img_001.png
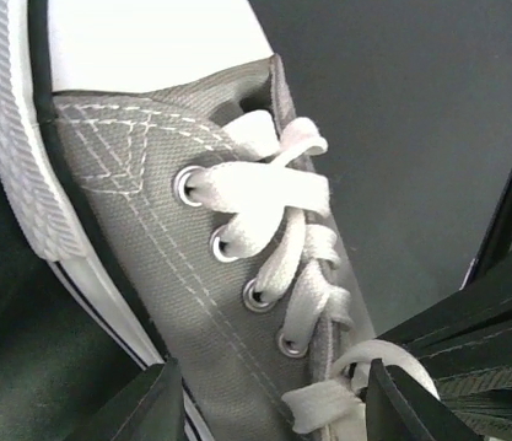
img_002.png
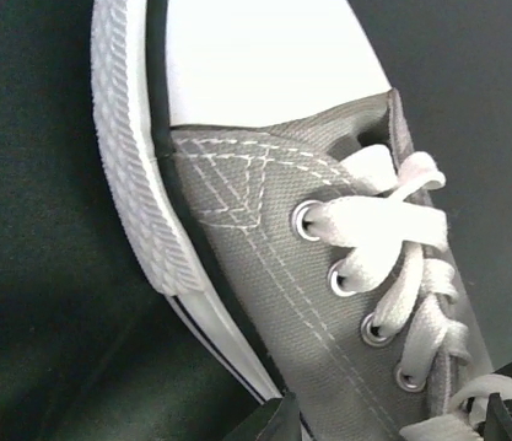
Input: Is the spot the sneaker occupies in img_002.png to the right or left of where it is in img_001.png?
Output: right
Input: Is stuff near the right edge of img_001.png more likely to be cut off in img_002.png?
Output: yes
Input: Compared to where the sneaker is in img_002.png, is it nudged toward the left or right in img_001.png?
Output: left
